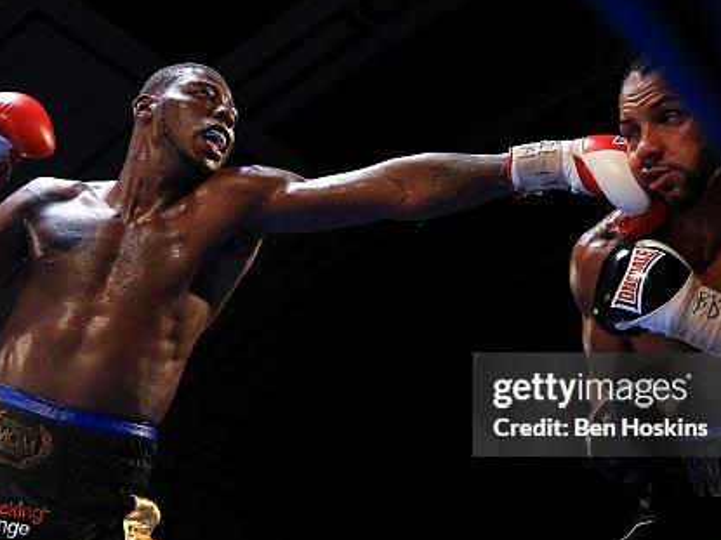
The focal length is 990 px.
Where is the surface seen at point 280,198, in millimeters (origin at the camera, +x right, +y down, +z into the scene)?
(-169, -151, 2092)

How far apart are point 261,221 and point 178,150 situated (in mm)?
346

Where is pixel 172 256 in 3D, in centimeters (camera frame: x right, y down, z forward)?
(-40, -3, 212)

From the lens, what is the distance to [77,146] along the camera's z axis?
5.83m

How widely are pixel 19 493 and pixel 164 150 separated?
2.87 ft

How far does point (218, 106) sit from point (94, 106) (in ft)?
11.5

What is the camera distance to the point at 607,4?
0.42 metres

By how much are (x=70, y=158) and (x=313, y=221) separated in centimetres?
419

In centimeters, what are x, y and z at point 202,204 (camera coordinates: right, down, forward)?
(-35, -14, 217)

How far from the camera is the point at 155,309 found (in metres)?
2.08

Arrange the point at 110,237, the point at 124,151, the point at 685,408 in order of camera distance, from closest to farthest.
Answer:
1. the point at 685,408
2. the point at 110,237
3. the point at 124,151

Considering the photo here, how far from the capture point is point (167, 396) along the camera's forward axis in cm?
211

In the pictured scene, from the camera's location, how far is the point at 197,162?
231 cm

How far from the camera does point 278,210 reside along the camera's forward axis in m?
2.09

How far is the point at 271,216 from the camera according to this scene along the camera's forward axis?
2.11 meters

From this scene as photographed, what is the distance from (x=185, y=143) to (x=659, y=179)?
1096 millimetres

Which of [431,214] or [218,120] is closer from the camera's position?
[431,214]

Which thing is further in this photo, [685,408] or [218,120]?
[218,120]

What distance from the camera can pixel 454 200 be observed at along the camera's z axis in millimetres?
1967

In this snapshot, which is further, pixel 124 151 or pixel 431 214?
pixel 124 151

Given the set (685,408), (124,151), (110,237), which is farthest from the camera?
(124,151)

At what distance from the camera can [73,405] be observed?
1989 mm

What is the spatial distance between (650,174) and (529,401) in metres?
5.89
